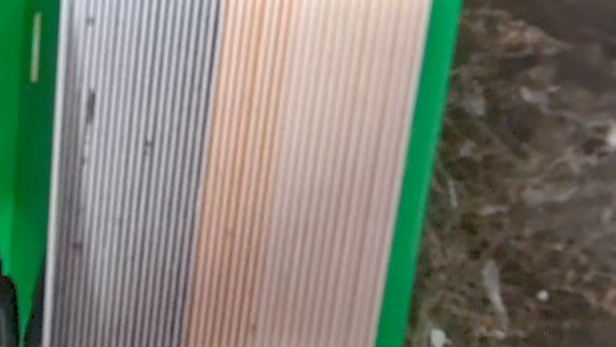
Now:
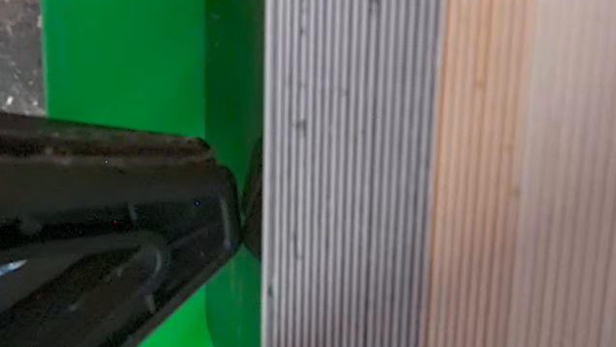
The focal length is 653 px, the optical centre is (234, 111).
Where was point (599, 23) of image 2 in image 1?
[322, 197]
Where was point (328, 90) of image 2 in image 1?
[103, 218]
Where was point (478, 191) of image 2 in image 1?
[222, 325]
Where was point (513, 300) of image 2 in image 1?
out of view
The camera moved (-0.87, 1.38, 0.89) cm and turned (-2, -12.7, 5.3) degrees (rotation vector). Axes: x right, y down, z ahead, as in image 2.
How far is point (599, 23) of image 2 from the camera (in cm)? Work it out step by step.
Same point in image 1: (322, 197)
Lens distortion: small
Without the rotation = (322, 197) rotated by (2, 12.7, -5.3) degrees = (483, 162)
Parallax in y = 162 - 23 = 139 px
Pixels from centre = 162 - 111 = 51 px
Depth = (focal length * move down - pixels from centre * move ahead) / parallax = (653 * 1.38 - 51 * 0.89) / 139 = (901.14 - 45.39) / 139 = 855.75 / 139 = 6.2 cm
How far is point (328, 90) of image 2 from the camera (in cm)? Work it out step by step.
Same point in image 1: (103, 218)
Lens distortion: small, but non-square pixels can throw off triangulation
Depth by eye ~ 8.3 cm
